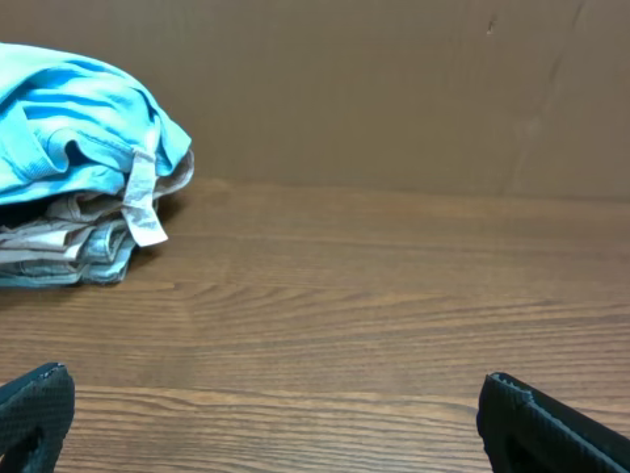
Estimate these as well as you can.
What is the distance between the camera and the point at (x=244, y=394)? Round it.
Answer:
around 29 cm
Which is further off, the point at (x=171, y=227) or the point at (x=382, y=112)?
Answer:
the point at (x=382, y=112)
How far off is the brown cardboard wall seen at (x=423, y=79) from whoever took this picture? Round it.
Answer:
around 56 cm
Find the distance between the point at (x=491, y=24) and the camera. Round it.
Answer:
around 53 cm
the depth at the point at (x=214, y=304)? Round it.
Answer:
around 37 cm
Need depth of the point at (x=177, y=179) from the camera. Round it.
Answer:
around 48 cm
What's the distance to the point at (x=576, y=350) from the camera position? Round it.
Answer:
around 38 cm
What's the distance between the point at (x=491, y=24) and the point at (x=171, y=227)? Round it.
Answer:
around 45 cm
